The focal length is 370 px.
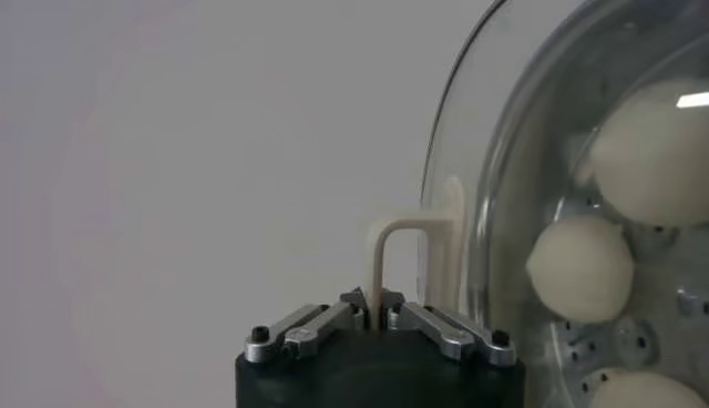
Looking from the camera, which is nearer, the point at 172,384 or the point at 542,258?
the point at 542,258

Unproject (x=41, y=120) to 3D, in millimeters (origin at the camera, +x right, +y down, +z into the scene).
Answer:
(-370, -106, 428)

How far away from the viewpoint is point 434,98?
0.450 m

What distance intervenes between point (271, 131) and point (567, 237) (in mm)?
330

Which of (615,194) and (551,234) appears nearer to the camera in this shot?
(615,194)

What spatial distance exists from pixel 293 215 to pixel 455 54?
0.280 m

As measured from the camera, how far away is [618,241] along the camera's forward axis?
0.243 m

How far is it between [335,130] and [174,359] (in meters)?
0.361

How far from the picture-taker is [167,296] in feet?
1.513

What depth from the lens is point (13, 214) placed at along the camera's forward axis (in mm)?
441

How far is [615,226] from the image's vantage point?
0.824 ft

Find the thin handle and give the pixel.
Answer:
[378, 251]

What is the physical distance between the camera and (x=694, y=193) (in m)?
0.185

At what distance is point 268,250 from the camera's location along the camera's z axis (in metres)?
0.457

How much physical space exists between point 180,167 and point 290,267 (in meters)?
0.180

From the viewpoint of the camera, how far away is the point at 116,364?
0.470 metres

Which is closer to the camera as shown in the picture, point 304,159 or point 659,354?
point 659,354

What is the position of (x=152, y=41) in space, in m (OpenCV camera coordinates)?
(-0.235, -0.195, 0.421)
